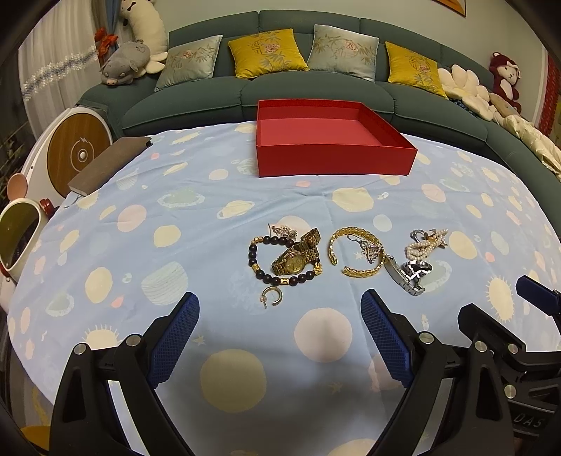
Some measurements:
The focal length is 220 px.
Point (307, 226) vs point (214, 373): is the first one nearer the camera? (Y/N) N
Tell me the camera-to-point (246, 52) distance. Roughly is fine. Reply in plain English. It's roughly 0.92 meters from the lens.
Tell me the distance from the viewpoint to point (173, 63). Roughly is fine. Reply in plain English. Depth: 0.93 meters.
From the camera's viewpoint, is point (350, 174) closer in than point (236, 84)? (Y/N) Y
